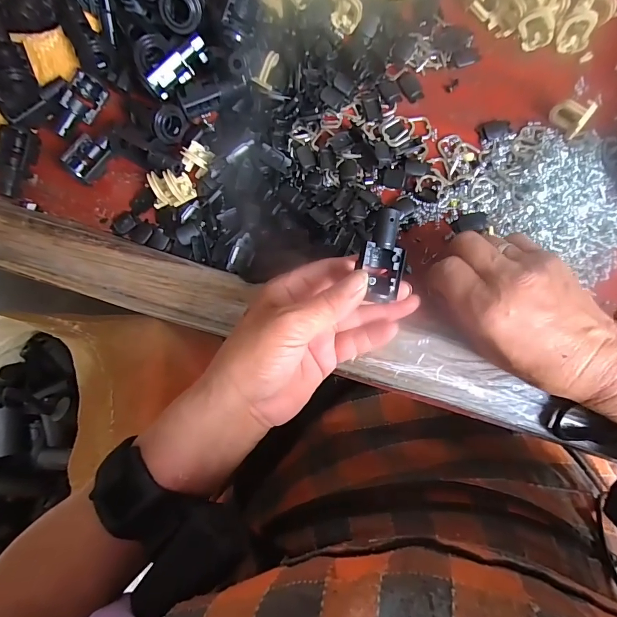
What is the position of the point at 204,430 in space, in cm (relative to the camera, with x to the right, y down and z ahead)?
(-5.4, 6.4, 20.1)

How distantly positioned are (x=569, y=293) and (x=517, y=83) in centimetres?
18.5

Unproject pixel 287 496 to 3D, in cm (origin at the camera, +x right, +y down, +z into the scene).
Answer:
(-1.6, 13.7, 28.0)

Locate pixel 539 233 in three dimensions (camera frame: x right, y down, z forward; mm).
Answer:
(161, -52, 268)

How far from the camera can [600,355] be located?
0.20 metres

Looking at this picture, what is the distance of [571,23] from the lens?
0.927ft

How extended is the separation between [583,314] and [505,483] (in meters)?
0.12

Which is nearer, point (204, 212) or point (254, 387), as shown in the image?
point (254, 387)

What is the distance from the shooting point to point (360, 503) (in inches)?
9.79

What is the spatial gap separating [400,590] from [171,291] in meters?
0.22

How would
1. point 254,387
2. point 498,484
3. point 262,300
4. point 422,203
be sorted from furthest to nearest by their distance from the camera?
point 422,203 > point 498,484 > point 262,300 > point 254,387

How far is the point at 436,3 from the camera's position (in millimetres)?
299

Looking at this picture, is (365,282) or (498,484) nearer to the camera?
(365,282)

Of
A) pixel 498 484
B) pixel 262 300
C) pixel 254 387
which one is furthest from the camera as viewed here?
pixel 498 484

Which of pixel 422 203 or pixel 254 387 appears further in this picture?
pixel 422 203

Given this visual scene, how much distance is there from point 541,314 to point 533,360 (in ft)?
0.08

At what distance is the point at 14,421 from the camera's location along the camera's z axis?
0.51 m

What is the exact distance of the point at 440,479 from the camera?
0.831 feet

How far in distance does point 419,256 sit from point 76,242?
0.833ft

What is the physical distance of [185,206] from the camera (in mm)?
292

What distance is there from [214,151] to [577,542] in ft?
1.20

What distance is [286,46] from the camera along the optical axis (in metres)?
0.30

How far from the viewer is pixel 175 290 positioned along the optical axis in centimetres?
27.4
